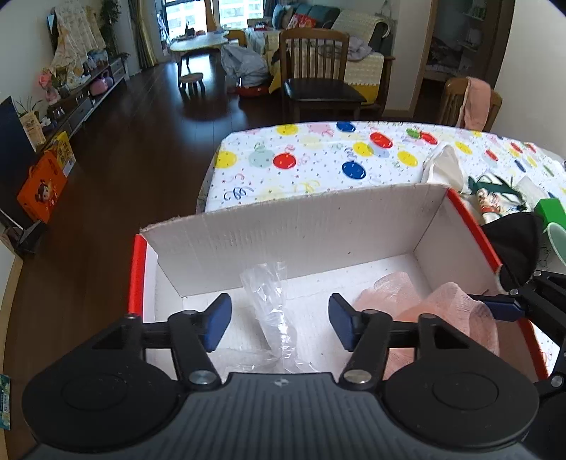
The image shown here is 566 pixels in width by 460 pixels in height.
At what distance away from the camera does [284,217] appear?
0.214 metres

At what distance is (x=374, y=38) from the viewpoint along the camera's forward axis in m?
1.449

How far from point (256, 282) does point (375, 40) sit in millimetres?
2043

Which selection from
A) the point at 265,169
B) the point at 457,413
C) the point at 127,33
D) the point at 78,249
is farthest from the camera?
the point at 127,33

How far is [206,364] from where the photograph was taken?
63 millimetres

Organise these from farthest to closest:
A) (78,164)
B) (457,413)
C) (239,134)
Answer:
(78,164), (239,134), (457,413)

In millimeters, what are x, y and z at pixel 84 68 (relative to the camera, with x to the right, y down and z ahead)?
(-2332, -1995, 2017)

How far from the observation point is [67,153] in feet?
5.081

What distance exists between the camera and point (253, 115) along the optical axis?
194.9cm

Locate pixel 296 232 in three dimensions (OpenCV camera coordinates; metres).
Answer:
(0.013, -0.003, 0.229)

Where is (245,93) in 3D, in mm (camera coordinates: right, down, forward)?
(-311, -1263, 2111)

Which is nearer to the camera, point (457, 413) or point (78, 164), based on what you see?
point (457, 413)

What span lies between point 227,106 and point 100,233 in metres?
1.506

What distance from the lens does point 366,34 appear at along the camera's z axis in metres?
1.453

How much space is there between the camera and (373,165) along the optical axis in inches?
15.90

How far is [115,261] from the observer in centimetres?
110.9

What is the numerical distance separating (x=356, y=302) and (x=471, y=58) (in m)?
3.388

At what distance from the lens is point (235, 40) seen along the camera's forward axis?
3.274 m

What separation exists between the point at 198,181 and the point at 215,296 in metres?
1.314

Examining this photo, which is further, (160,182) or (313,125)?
(160,182)

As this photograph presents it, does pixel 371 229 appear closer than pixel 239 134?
Yes

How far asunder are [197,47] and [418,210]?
9.621 feet

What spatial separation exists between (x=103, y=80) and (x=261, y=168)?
10.857ft
